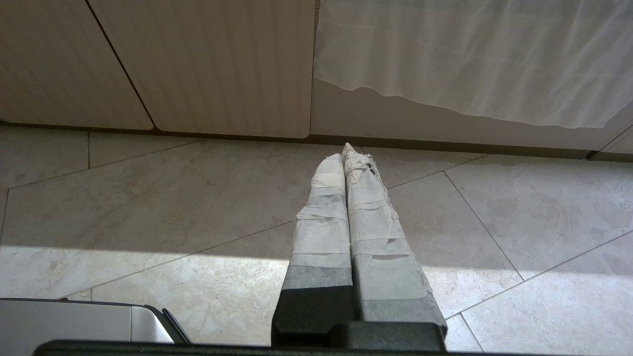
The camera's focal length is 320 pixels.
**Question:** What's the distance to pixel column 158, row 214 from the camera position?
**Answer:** Looks like 795 mm.

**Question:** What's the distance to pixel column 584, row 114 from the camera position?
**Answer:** Looks like 775 mm.

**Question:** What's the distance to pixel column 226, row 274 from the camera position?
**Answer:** Looks like 718 mm.

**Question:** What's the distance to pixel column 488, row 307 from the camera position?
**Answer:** Looks like 705 mm.

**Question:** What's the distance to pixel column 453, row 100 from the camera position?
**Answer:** Looks like 755 mm.

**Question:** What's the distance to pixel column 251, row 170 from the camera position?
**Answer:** Looks like 885 mm.

